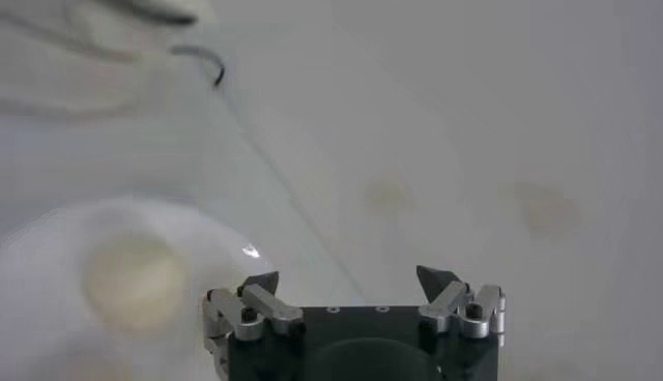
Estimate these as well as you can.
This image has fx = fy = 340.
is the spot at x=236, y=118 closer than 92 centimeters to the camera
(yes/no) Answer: yes
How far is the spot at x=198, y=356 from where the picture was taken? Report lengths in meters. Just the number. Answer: 0.314
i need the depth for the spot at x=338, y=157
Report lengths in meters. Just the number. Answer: 0.599
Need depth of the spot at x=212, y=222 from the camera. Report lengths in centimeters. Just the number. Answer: 42.9
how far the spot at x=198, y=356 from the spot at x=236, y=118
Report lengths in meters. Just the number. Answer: 0.454
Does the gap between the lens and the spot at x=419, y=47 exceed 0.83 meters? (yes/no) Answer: no
